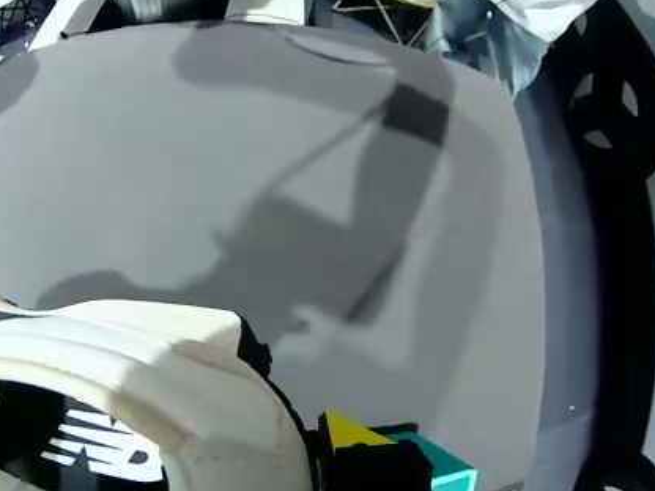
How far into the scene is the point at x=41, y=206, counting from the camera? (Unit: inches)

12.8 inches

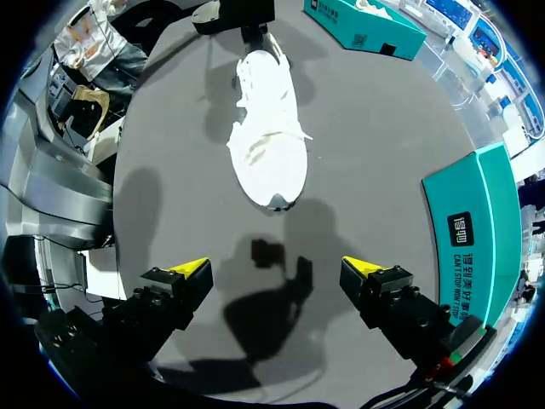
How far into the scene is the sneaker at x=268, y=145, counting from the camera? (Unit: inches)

9.3 inches

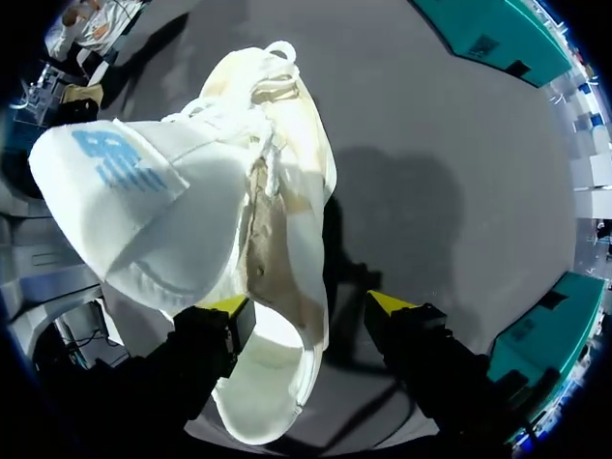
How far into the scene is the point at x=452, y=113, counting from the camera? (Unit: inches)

6.0 inches

